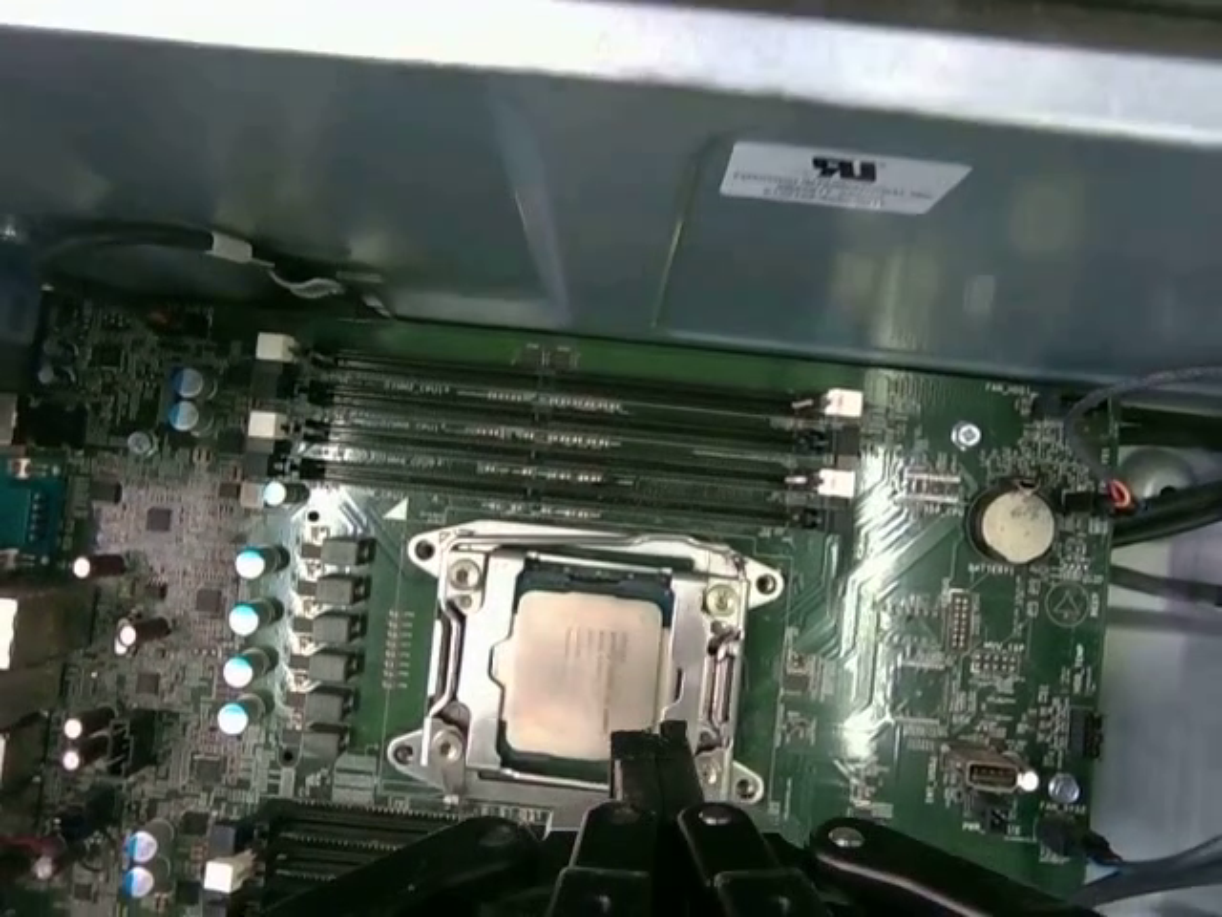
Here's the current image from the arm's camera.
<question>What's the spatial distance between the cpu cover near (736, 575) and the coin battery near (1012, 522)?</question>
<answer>7.7 cm</answer>
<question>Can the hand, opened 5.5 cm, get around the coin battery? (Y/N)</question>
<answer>Y</answer>
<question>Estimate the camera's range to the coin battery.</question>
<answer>20.4 cm</answer>
